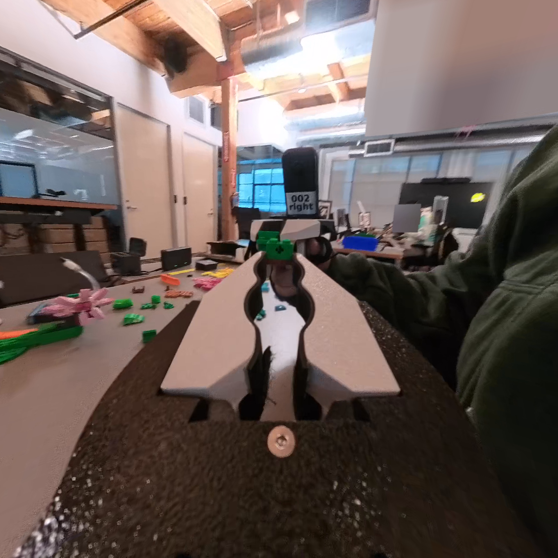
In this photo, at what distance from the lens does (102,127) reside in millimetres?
3404

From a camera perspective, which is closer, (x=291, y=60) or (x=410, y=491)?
(x=410, y=491)

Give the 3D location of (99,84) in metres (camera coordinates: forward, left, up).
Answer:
(3.213, 2.463, 2.670)

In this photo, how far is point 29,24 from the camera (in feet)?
8.482

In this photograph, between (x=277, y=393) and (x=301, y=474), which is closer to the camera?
(x=301, y=474)

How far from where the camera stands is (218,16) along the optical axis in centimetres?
312.6

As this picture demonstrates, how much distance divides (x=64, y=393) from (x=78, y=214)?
1.734 m

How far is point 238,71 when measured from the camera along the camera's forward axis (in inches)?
134.71

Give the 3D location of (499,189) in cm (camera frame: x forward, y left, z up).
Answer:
(483.5, -455.9, 185.8)

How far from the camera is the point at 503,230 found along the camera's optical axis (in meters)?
0.223

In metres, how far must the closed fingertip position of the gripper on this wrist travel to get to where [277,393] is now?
0.143

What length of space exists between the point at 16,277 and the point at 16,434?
1.461 feet

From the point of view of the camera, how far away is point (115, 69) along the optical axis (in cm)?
334.1

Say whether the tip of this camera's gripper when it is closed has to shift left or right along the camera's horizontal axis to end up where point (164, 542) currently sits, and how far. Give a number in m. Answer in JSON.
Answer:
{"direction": "left", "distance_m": 0.019}

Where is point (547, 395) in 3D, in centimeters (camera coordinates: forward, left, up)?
(11.5, -13.2, -5.7)

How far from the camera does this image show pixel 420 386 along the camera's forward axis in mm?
64

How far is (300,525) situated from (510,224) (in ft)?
0.965

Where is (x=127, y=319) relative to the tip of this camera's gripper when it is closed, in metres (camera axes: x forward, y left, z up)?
(0.184, 0.218, -0.073)

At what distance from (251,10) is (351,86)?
2138 millimetres

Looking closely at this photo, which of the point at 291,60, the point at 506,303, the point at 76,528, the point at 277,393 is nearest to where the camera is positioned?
the point at 76,528

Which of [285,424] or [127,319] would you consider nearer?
[285,424]

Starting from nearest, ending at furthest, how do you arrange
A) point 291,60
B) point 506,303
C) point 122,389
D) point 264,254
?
1. point 122,389
2. point 264,254
3. point 506,303
4. point 291,60

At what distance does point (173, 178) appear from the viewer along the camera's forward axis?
4391 millimetres

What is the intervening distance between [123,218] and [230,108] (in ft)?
7.958

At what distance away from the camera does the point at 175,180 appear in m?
4.451

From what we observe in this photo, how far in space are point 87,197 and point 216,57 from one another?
2722mm

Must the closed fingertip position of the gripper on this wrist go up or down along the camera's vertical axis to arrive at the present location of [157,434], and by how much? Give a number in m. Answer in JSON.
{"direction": "down", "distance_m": 0.051}
